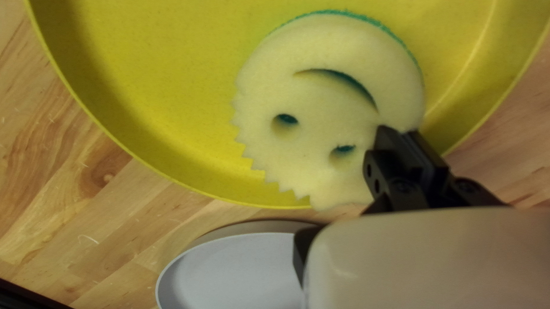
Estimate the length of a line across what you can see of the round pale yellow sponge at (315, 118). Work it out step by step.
Physical size ~ 9.4 cm
Endpoints: (277, 182), (374, 24)
Apparent size = sqrt((374 - 277)**2 + (182 - 24)**2) = 185 px
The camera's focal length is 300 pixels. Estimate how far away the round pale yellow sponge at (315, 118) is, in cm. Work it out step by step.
Distance = focal length * physical size / apparent size = 300 * 9.4 / 185 = 15.2 cm
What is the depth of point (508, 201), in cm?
24.5
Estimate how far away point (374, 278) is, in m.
0.064
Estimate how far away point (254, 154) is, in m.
0.169
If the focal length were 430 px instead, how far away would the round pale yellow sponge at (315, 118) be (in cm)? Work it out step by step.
Distance = focal length * physical size / apparent size = 430 * 9.4 / 185 = 21.8 cm
